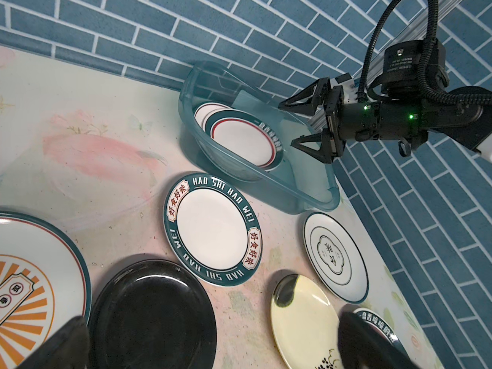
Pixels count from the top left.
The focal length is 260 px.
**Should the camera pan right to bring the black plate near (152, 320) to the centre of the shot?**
No

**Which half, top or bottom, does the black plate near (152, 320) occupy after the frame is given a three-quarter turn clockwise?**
Bottom

